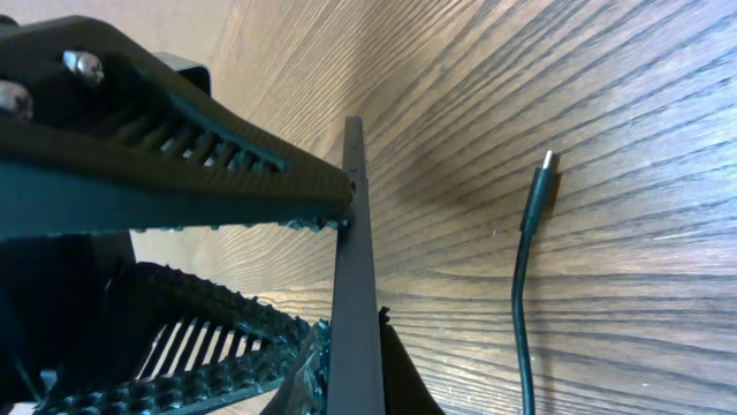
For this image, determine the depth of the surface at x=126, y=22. approx. 498 mm
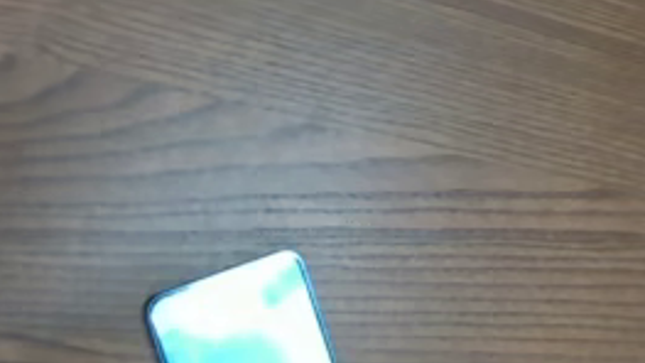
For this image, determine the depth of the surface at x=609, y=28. approx. 474 mm
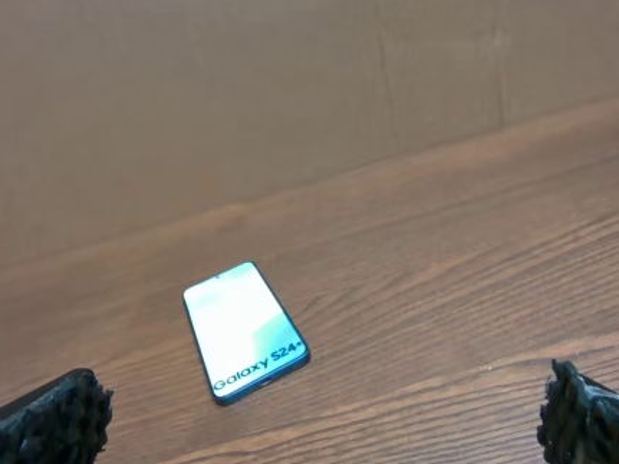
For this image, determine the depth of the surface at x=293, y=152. approx. 614 mm
